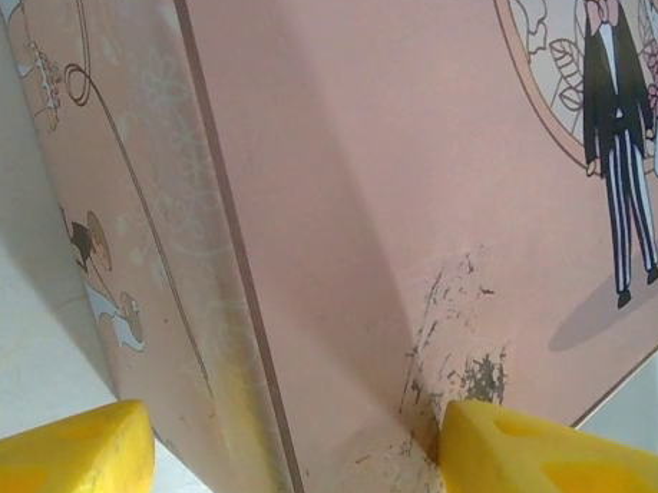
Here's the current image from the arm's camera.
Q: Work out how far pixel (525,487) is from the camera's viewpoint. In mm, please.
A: roughly 66 mm
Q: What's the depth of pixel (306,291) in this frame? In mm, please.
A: roughly 76 mm
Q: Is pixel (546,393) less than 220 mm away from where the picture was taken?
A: yes
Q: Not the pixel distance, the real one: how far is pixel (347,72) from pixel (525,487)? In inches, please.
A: roughly 2.2 in
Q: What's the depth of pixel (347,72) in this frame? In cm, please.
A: roughly 7.8 cm
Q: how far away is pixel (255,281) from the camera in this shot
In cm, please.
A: roughly 7.1 cm
